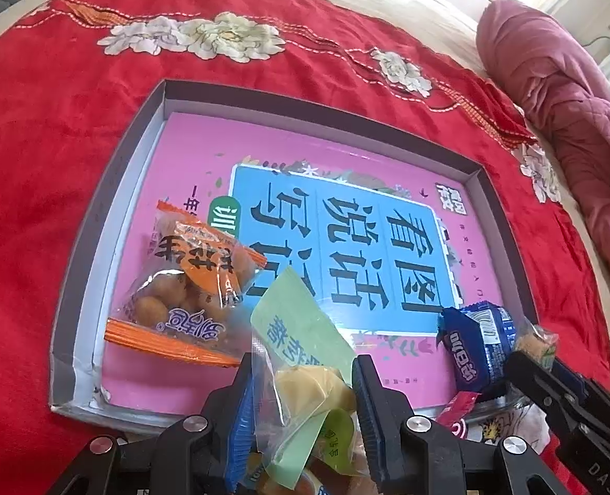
(1) The shallow grey box at (75,283) is how far from the camera?
Solution: about 4.8 inches
(2) which of the spot at (140,65) and the blue packet at (476,343) does the camera see from farther away
Solution: the spot at (140,65)
(3) For the log: distance between the shallow grey box at (75,283) and the blue packet at (476,343)?
Solution: about 9.0 inches
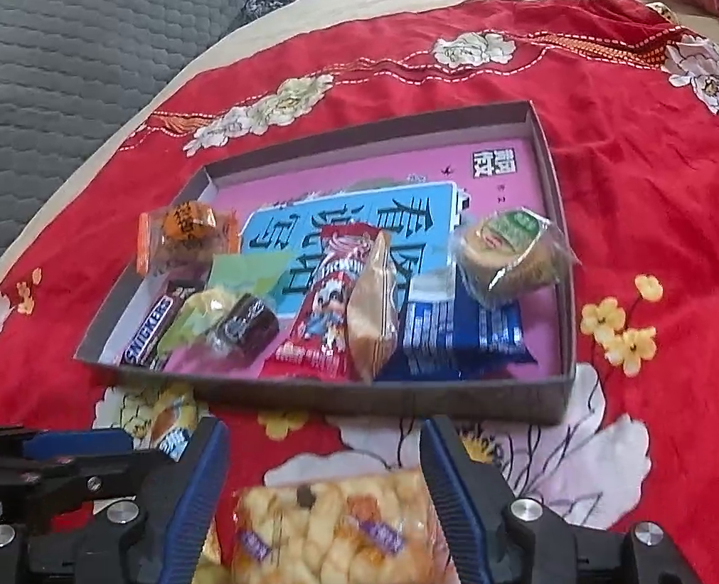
(4) The round wrapped biscuit at (510,252) is how far from the camera?
Solution: about 6.7 inches
(5) which of the spot at (108,398) and the spot at (276,237) does the camera see from farther away
Solution: the spot at (276,237)
(6) For the log: distance between the spot at (108,398) and the round wrapped biscuit at (510,252)?
Solution: about 10.0 inches
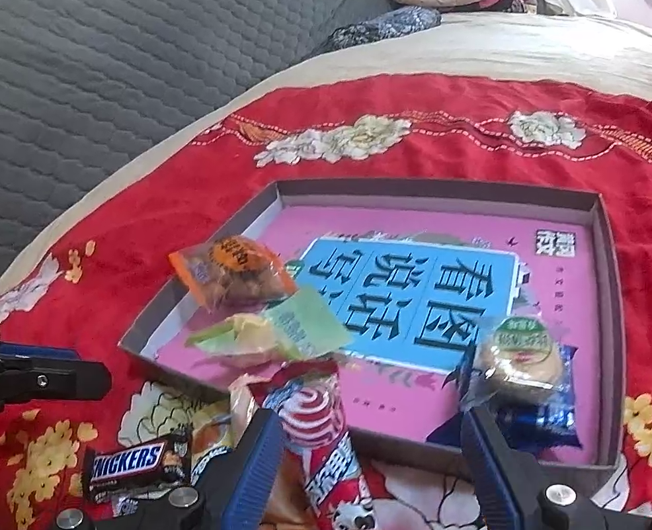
(7) The spot at (116,234) is how far from the camera?
Solution: about 17.2 inches
(8) which of the grey quilted headboard at (82,47) and the red-and-white packet at (330,444) does the camera see from farther away
Solution: the grey quilted headboard
(9) For the log: distance between the red-and-white packet at (330,444) and the grey quilted headboard at (82,47)?
Solution: about 34.3 inches
